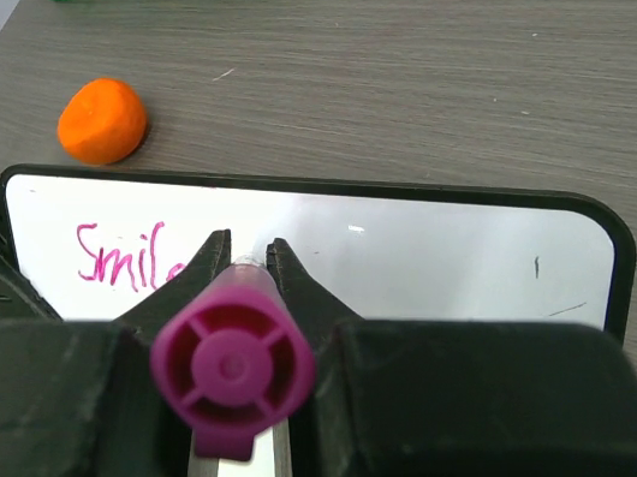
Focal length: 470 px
To touch the orange seen at (103, 121), would the camera have to travel farther than the magenta-pink handwritten script is from it?
a) no b) yes
Answer:
b
Which half of the photo would a careless crop have to discard to lose the magenta-pink handwritten script, right or left?
a) right b) left
Answer:
b
If the wrist turned the camera away from the orange seen at (103, 121), would it be turning right or left?
a) right b) left
Answer:
a
Treating the image as a 2D array with row 0 at the bottom, is the magenta-pink handwritten script in a lower-numbered row than the orange seen at (103, 121)?
a) yes b) no
Answer:
a
In 'the orange seen at (103, 121) is ___ the camera than the magenta-pink handwritten script', which phrase, farther from or closer to, would make the sentence right?
a) farther from b) closer to
Answer:
a
